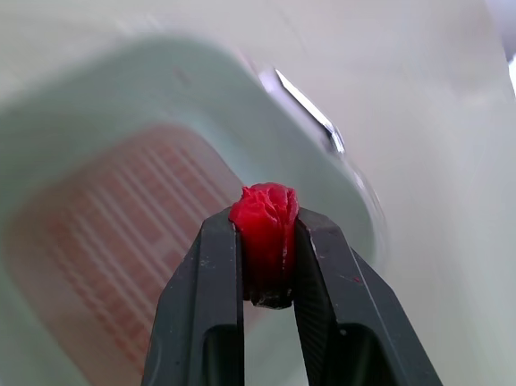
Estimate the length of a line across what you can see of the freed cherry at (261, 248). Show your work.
True span ≈ 2.9 cm
Opposite edges: (258, 306), (266, 183)
Span in the image = √((266 − 258)² + (306 − 183)²) = 123 px
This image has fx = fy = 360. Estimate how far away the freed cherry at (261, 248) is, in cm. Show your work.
Distance from the camera = focal length × true span ÷ span in the image = 360 × 2.9 ÷ 123 = 8.5 cm
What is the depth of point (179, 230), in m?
0.194
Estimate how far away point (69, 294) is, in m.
0.173
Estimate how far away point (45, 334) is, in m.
0.165
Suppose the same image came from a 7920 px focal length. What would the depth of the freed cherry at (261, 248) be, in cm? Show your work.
Distance from the camera = focal length × true span ÷ span in the image = 7920 × 2.9 ÷ 123 = 186.7 cm
